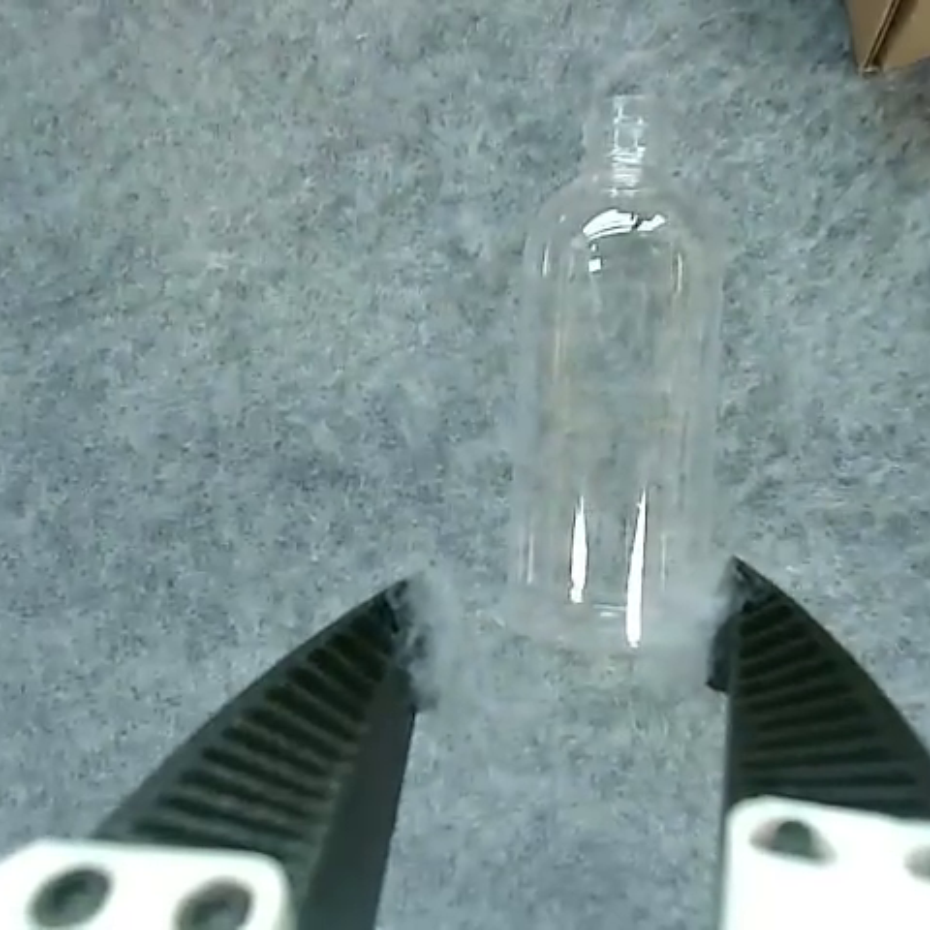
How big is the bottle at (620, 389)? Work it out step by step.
Actual span: about 12.7 cm
Opposite edges: (613, 649), (630, 95)
Span in pixels = sqrt((630 - 613)^2 + (649 - 95)^2) = 554 px
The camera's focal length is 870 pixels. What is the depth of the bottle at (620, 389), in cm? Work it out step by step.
Distance = focal length * actual span / span in pixels = 870 * 12.7 / 554 = 19.9 cm
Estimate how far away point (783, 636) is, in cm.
11.5
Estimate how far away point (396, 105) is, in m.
0.212
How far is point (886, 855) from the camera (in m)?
0.075
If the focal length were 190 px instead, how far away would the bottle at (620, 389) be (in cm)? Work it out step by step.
Distance = focal length * actual span / span in pixels = 190 * 12.7 / 554 = 4.4 cm
